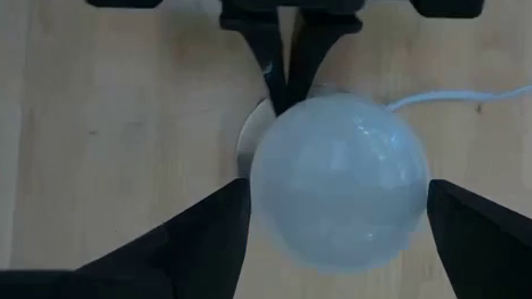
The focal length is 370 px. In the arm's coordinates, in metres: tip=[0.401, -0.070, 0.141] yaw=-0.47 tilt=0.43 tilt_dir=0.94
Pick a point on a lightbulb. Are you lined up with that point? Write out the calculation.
Lightbulb: at (338, 167)
Spot straight below the gripper: (334, 187)
Error right in the image ≈ 0.001 m
Error up in the image ≈ 0.006 m
Image right, in the arm's axes = (cos(yaw), sin(yaw)) = (cos(-0.47), sin(-0.47)) = (0.892, -0.453)
Image up, in the arm's axes = (-sin(yaw), cos(yaw)) = (0.453, 0.892)
Move = error right × image right + error up × image up = 0.001 × (0.892, -0.453) + 0.006 × (0.453, 0.892) = (0.004, 0.005) m
New position = tip + move = (0.401, -0.070) + (0.004, 0.005) = (0.405, -0.065) m
Length of the move = √(0.004² + 0.005²) = 0.006 m
Lined up (within 0.02 m)? 0.006 < 0.02, so yes
